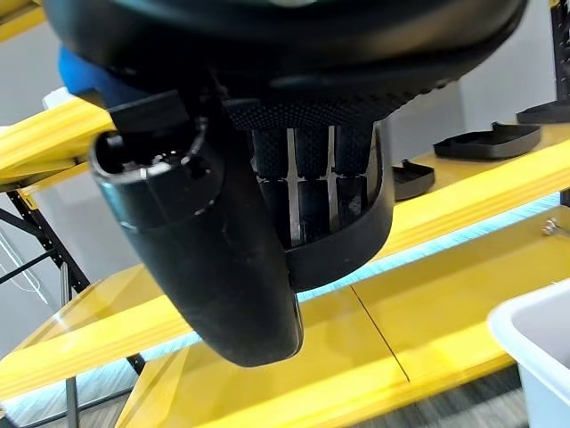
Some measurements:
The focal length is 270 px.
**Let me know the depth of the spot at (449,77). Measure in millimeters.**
roughly 55 millimeters

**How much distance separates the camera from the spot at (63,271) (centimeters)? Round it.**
roughly 83 centimeters

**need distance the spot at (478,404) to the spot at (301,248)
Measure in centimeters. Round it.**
roughly 74 centimeters

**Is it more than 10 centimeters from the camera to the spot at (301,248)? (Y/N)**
N

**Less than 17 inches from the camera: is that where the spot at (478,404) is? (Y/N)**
N

